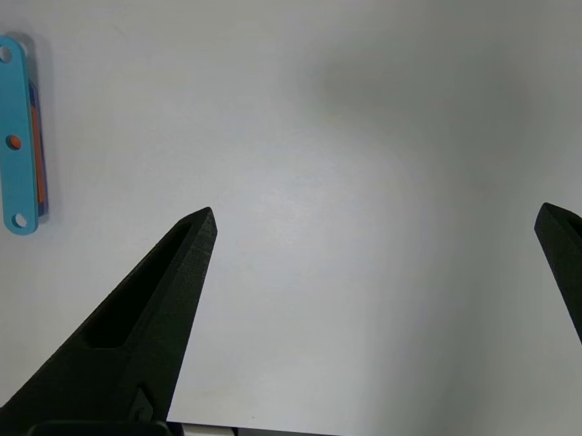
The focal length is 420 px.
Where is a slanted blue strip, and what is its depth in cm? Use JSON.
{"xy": [6, 73], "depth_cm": 23.9}
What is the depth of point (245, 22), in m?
0.246
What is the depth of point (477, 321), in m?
0.306
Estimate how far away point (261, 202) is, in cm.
27.7
